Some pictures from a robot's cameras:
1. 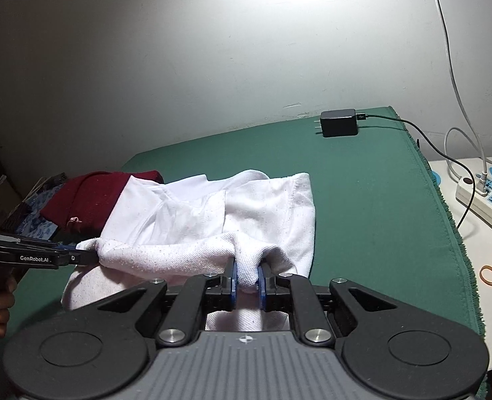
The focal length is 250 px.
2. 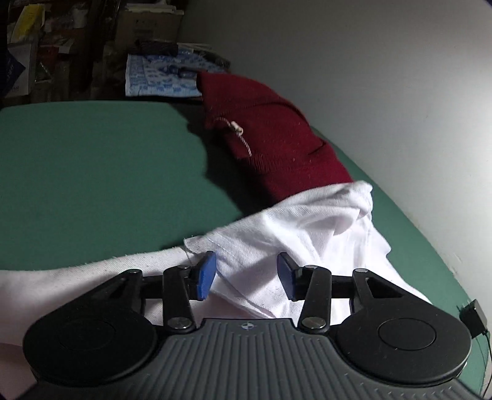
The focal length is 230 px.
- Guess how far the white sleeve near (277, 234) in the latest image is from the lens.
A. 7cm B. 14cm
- B
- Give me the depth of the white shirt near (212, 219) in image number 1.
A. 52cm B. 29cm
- B
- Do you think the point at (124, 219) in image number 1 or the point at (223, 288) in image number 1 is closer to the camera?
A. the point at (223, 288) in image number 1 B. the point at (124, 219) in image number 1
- A
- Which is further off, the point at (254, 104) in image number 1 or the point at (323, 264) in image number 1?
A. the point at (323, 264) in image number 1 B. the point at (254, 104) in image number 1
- B
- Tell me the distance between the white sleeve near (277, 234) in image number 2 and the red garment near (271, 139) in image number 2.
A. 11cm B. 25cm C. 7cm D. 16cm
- D
